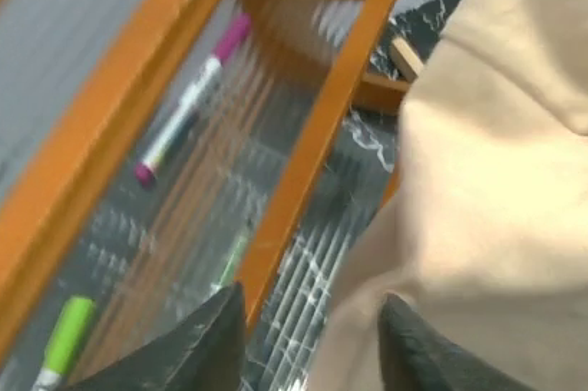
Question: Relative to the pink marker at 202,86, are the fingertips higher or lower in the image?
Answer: In the image, the fingertips appear lower than the pink marker at 202,86.

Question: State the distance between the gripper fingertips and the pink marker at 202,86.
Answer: About 26.9 cm from the pink marker at 202,86.

